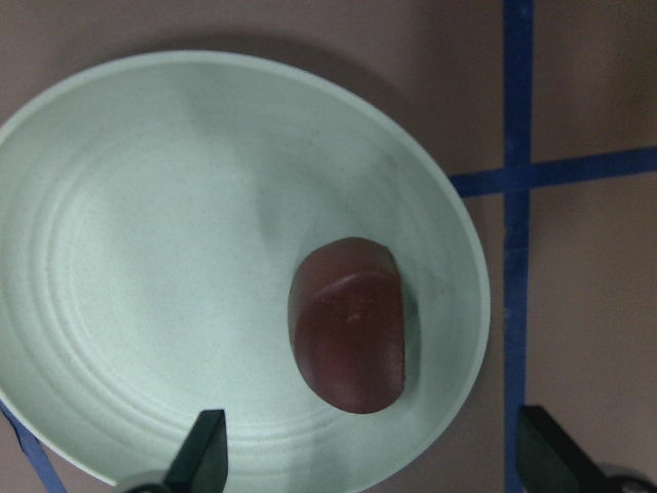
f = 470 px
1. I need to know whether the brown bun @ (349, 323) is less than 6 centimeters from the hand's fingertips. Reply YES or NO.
YES.
